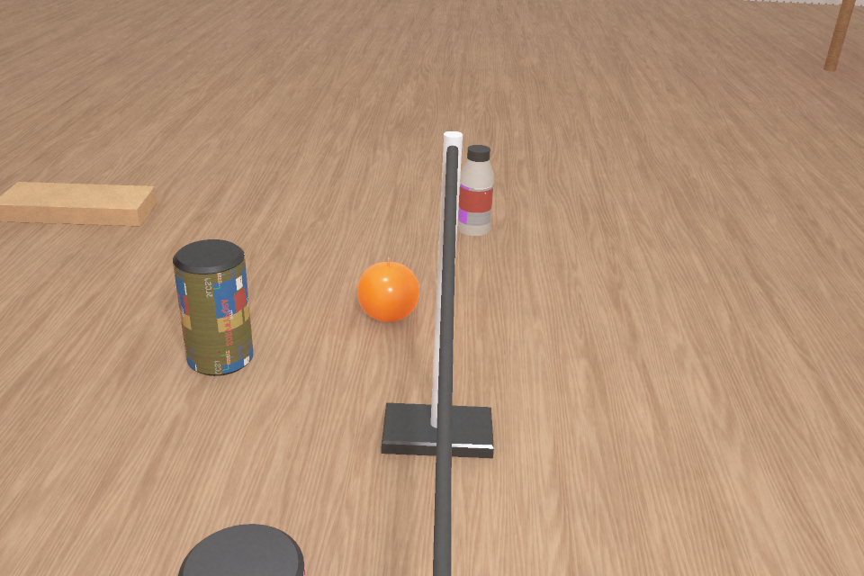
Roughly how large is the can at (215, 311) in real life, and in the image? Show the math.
True span ≈ 13.3 cm
Edges: (206, 239), (223, 374)
Apparent span = √((223 − 206)² + (374 − 239)²) = 136 px
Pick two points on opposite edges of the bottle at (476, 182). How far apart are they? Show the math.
True span ≈ 12.1 cm
Edges: (473, 235), (479, 145)
Apparent span = √((479 − 473)² + (235 − 145)²) = 90 px
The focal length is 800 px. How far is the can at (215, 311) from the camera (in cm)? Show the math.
Depth = focal length × true span ÷ apparent span = 800 × 13.3 ÷ 136 = 78.2 cm
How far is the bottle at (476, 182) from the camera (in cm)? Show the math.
Depth = focal length × true span ÷ apparent span = 800 × 12.1 ÷ 90 = 107.6 cm
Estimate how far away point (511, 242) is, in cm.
107.6
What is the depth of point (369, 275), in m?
0.865
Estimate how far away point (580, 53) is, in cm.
202.1
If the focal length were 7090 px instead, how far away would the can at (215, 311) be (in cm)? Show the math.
Depth = focal length × true span ÷ apparent span = 7090 × 13.3 ÷ 136 = 693.4 cm
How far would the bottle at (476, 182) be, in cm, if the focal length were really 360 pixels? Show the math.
Depth = focal length × true span ÷ apparent span = 360 × 12.1 ÷ 90 = 48.4 cm
